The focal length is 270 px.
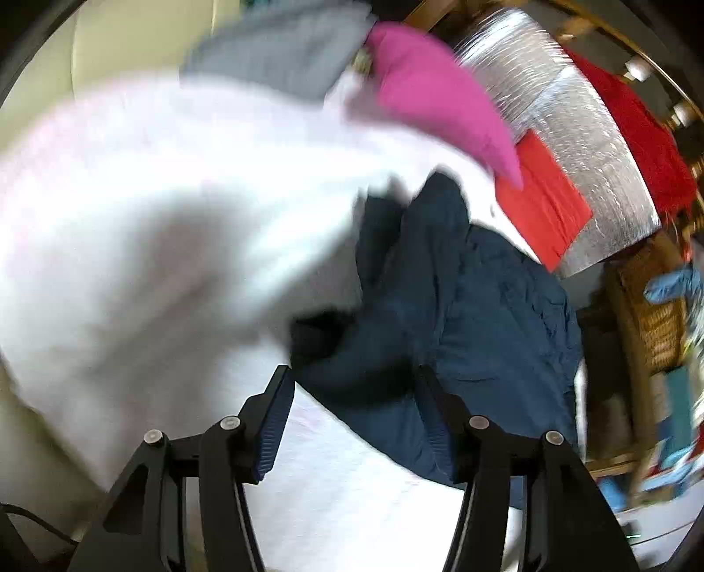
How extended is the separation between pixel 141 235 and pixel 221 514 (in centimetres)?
20.7

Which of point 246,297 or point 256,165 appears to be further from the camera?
point 256,165

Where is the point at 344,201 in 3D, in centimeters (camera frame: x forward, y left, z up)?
(28.0, 0.7, 11.0)

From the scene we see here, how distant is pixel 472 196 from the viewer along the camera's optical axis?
51.5 centimetres

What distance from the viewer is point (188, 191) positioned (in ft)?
0.641

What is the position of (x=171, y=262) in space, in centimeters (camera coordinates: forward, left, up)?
(16.9, 13.4, 3.0)

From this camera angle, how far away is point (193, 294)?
169mm

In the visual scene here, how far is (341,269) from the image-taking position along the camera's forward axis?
241 mm

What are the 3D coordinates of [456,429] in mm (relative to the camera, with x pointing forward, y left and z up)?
(73, -33, -39)

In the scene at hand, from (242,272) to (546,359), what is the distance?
35.4 cm

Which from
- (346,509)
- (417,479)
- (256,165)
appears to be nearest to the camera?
(346,509)

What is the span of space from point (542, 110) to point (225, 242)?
1057 millimetres

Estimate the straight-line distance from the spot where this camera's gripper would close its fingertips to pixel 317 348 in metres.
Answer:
0.054

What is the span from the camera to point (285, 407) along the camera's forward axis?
0.102 metres

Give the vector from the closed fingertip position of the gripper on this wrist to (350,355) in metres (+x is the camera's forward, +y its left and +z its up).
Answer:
(0.017, 0.000, 0.005)

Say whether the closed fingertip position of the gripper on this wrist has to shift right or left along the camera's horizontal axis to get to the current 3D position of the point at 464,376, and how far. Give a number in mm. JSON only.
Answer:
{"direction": "right", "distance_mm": 89}

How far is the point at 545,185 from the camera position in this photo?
0.673 meters

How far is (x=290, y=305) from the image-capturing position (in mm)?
204

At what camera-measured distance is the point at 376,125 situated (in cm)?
44.4

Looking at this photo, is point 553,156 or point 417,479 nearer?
point 417,479

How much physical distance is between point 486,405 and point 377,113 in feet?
1.718

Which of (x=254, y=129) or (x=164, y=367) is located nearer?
(x=164, y=367)

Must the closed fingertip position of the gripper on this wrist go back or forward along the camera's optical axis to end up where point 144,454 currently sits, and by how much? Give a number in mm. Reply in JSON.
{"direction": "back", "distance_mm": 78}

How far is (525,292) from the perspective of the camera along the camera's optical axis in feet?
0.910

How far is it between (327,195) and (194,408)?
0.235 m

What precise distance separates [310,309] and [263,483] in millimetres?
136

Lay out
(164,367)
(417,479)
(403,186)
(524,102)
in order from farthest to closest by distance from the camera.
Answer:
(524,102)
(403,186)
(417,479)
(164,367)
